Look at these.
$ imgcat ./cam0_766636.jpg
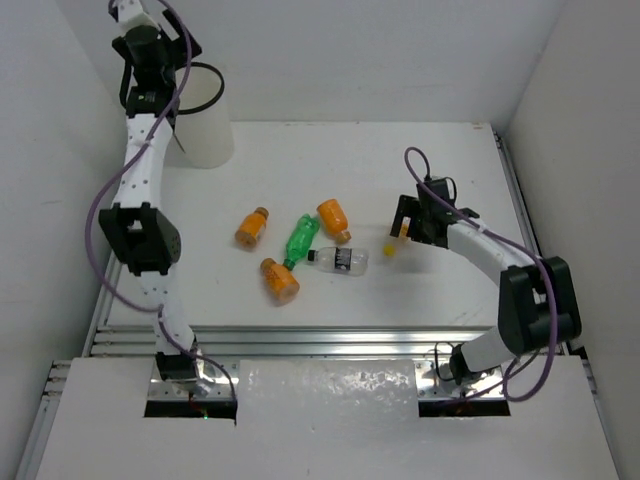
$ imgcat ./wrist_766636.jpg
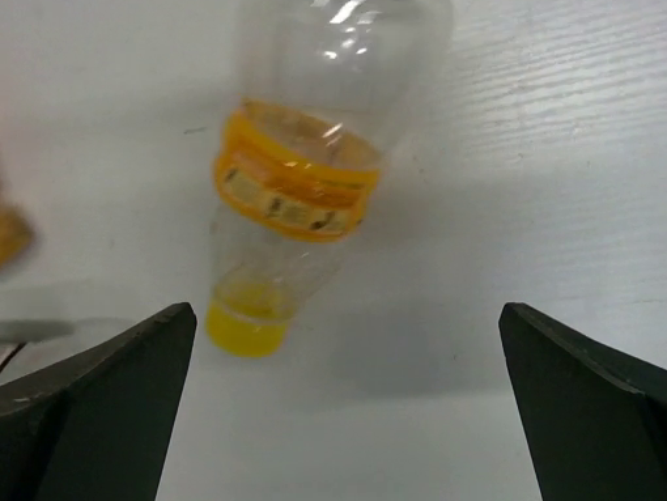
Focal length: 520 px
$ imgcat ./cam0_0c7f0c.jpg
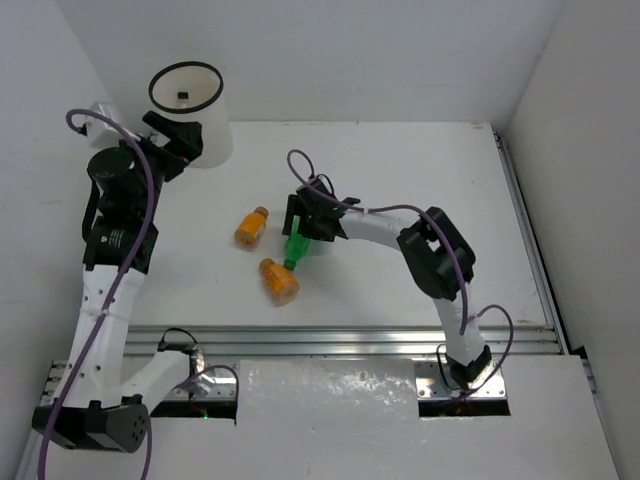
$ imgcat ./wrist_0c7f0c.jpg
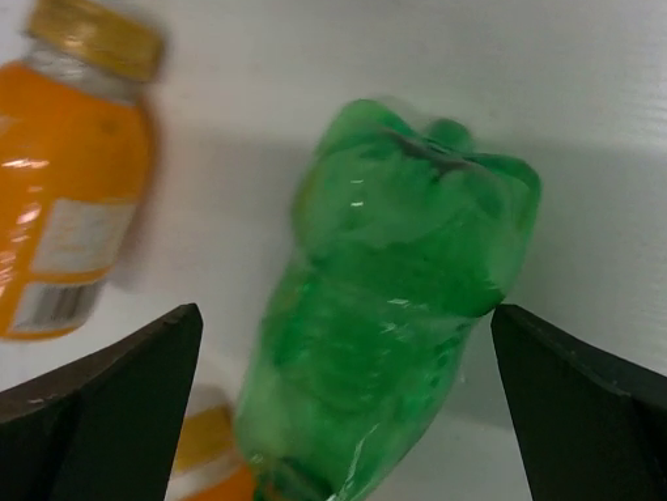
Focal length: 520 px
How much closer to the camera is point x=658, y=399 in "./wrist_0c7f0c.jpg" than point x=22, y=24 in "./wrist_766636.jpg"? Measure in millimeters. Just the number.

144

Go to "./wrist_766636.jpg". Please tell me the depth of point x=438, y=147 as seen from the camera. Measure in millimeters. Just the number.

201

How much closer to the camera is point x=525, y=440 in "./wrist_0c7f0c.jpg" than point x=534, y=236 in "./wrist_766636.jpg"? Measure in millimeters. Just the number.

84

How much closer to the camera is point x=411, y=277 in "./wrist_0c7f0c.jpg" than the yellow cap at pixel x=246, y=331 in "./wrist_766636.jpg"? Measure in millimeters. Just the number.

90

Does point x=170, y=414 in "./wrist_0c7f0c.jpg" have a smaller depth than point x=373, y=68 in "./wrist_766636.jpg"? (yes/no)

Yes

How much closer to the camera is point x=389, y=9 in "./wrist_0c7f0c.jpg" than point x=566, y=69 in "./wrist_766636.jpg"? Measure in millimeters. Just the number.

32

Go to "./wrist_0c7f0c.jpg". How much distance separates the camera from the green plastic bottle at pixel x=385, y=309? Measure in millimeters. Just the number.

123

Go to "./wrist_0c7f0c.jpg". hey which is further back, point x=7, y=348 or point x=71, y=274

point x=7, y=348

